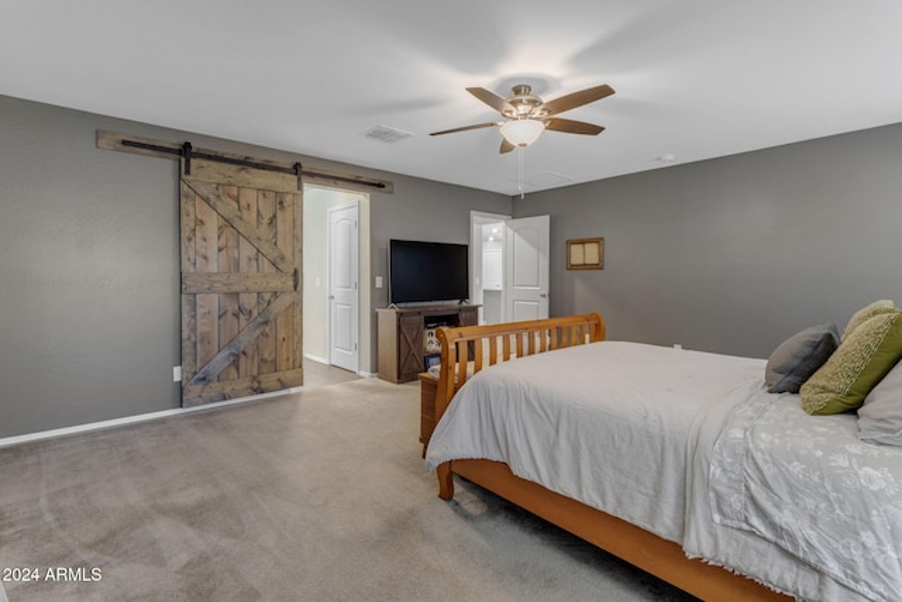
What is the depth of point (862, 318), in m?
2.008
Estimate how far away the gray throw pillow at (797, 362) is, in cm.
183.0
